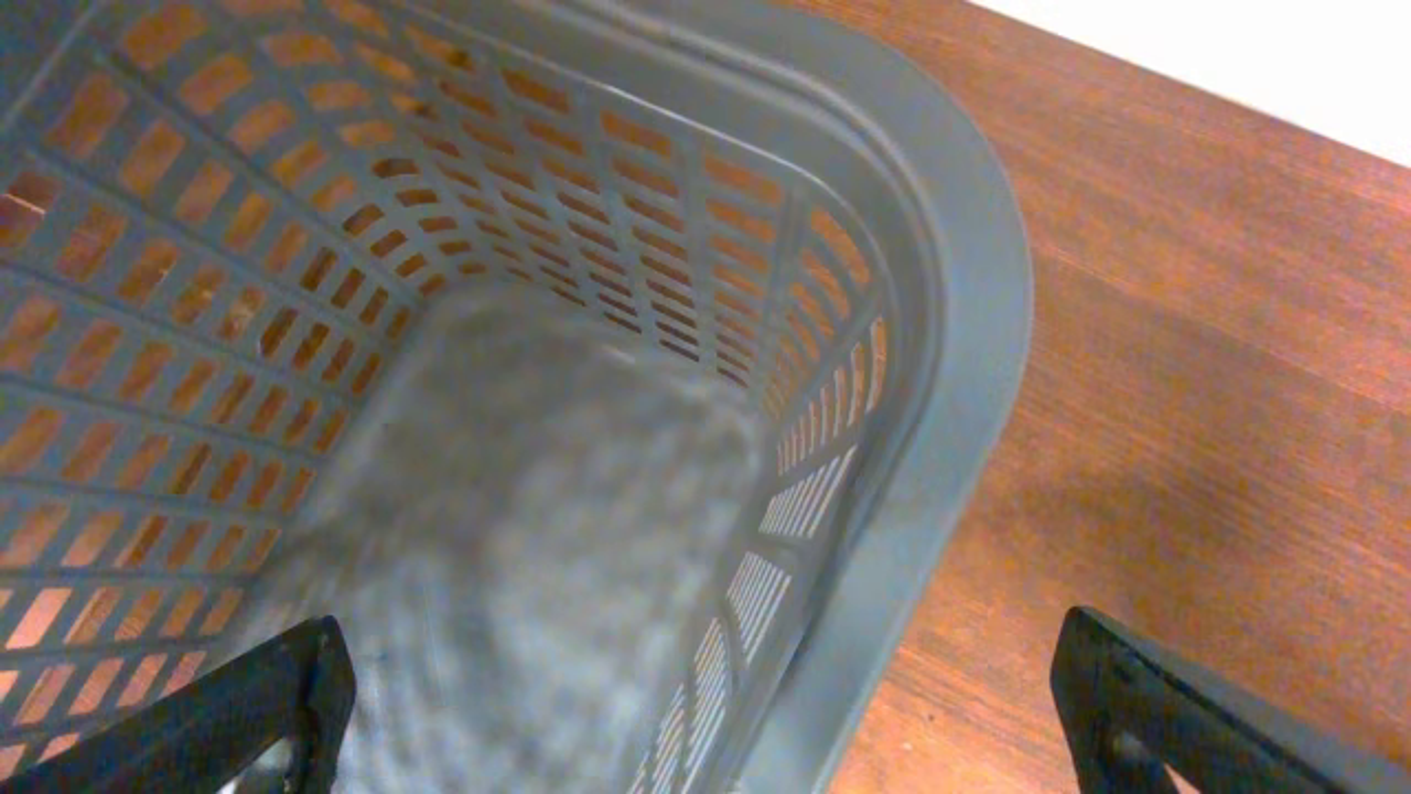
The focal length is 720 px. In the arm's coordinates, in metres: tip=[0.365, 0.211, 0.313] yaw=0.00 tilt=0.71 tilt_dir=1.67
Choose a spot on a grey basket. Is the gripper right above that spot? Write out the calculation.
Grey basket: pixel (292, 164)
Where the gripper would land: (755, 597)
Gap right in the picture ≈ -0.194 m
Gap up in the picture ≈ 0.181 m
Picture right, in the arm's axes = (cos(yaw), sin(yaw)) = (cos(0.00), sin(0.00)) = (1.000, 0.000)
Picture up, in the arm's axes = (-sin(yaw), cos(yaw)) = (0.000, 1.000)
Move = gap right × picture right + gap up × picture up = -0.194 × (1.000, 0.000) + 0.181 × (0.000, 1.000) = (-0.194, 0.181) m
New position = tip + move = (0.365, 0.211) + (-0.194, 0.181) = (0.171, 0.392) m
Length of the move = √((-0.194)² + 0.181²) = 0.265 m
Lined up (within 0.02 m)? 0.265 ≥ 0.02, so no
